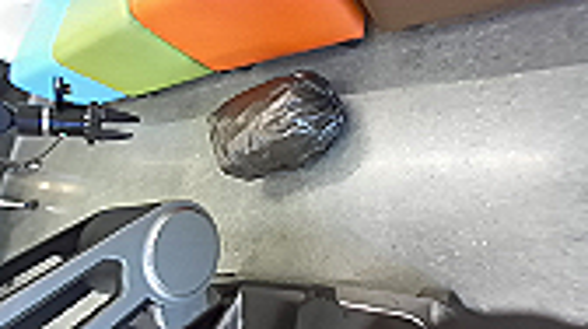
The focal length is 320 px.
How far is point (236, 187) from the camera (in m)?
1.081
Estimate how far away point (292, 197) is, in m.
0.936
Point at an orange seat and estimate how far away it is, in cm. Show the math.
Position in the image: (232, 33)
Endpoints: (162, 35), (362, 35)
Apparent span = 362 - 162 = 200 px
True span ≈ 58.7 cm
Depth = focal length × true span / apparent span = 320 × 58.7 / 200 = 93.9 cm
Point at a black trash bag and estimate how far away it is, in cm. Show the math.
Position in the image: (278, 124)
Endpoints: (214, 153), (337, 101)
Apparent span = √((337 - 214)² + (153 - 101)²) = 134 px
True span ≈ 34.9 cm
Depth = focal length × true span / apparent span = 320 × 34.9 / 134 = 83.3 cm
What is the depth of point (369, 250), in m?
0.771
